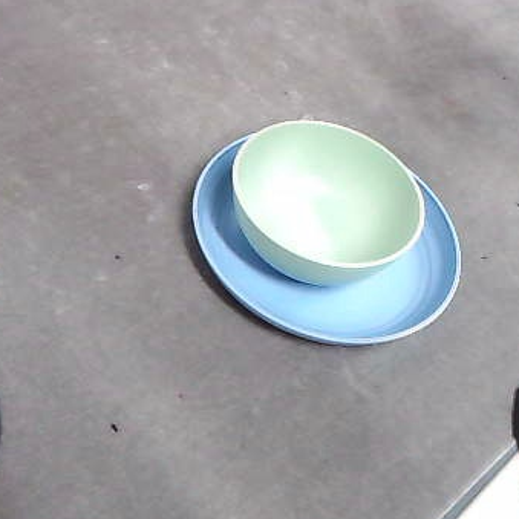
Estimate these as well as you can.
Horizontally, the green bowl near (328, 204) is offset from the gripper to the right.
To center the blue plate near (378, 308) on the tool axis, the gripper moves 3.3 in to the right and 5.7 in down.
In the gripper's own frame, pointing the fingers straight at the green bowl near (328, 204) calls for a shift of 2.1 in to the right and 3.7 in down.
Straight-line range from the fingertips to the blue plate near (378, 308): 14.8 in.
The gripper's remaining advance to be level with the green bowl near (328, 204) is 16.4 in.
